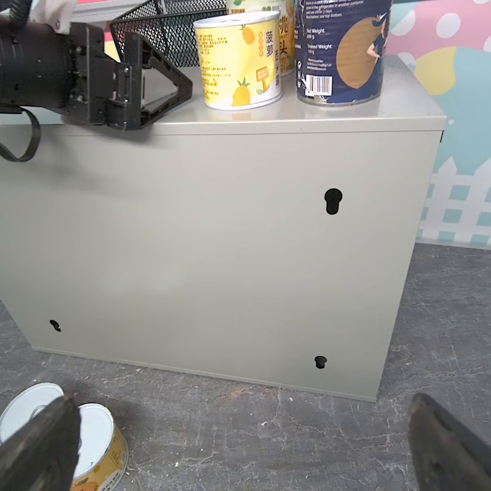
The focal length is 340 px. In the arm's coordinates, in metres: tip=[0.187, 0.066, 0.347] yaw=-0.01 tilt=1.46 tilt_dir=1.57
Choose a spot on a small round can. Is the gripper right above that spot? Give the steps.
Small round can: pixel (236, 38)
Going straight down, the gripper lands: below the picture
Gap right in the picture ~ 0.003 m
Gap up in the picture ~ 0.246 m
Picture right, in the arm's axes = (cos(yaw), sin(yaw)) = (cos(-0.01), sin(-0.01)) = (1.000, -0.010)
Picture up, in the arm's axes = (-sin(yaw), cos(yaw)) = (0.010, 1.000)
Move = gap right * picture right + gap up * picture up = 0.003 * (1.000, -0.010) + 0.246 * (0.010, 1.000) = (0.005, 0.246) m
Target = tip + move = (0.187, 0.066) + (0.005, 0.246) = (0.192, 0.312) m
Distance to move = sqrt(0.005**2 + 0.246**2) = 0.246 m
Lined up (within 0.02 m)? 0.246 >= 0.02, so no
